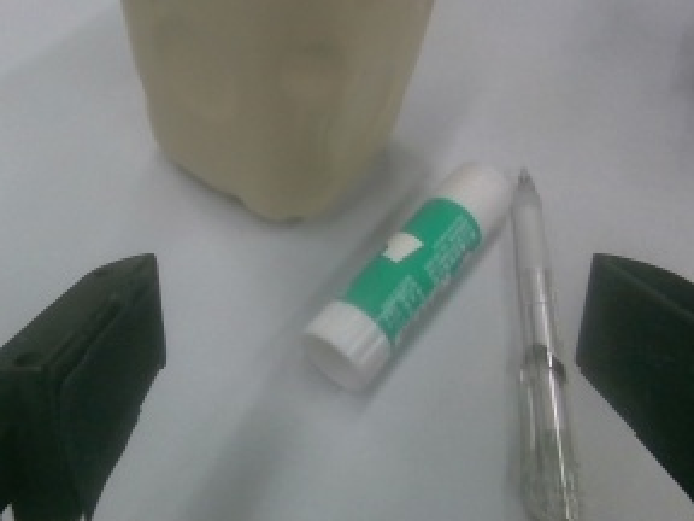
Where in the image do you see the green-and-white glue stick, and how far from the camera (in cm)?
(413, 273), 17.0 cm

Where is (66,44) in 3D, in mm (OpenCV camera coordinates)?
(-134, -103, 238)

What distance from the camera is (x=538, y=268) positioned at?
20.5 centimetres

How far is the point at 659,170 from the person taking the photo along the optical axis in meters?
0.253

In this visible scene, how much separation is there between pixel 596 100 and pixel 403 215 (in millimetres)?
138

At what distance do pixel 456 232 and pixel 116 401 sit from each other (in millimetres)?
133

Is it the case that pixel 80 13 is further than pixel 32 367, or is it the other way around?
pixel 80 13

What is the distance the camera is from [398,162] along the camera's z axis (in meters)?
0.229

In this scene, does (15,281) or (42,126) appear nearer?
(15,281)

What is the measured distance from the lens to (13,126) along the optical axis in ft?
0.680

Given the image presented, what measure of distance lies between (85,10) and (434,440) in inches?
10.12

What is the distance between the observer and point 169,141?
0.620 ft

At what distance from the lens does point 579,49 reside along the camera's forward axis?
29.8 cm

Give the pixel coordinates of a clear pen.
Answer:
(543,348)

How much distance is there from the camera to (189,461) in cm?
15.2

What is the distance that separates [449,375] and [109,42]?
0.711ft

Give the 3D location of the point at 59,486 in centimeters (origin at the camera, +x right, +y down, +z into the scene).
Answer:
(-3.6, 2.8, 6.3)

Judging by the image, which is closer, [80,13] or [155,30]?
[155,30]

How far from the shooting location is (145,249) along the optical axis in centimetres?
18.7
